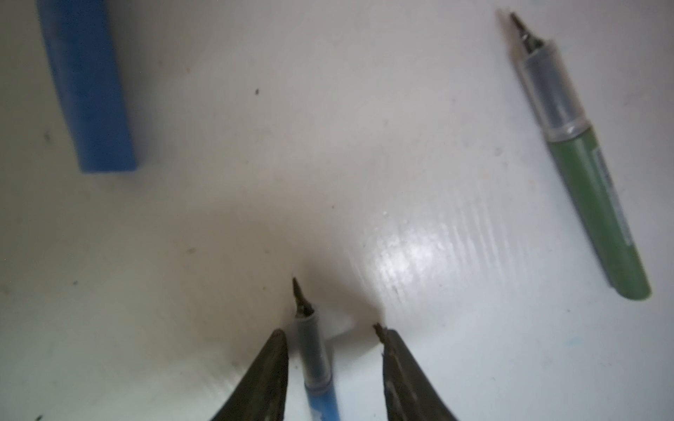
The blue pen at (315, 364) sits 3.8 inches from the camera.
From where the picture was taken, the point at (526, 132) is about 3.4 inches away.
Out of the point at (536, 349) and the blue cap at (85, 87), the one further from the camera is the point at (536, 349).
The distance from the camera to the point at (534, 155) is 3.5 inches.
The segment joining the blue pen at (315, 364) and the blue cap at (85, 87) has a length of 4.5 inches.
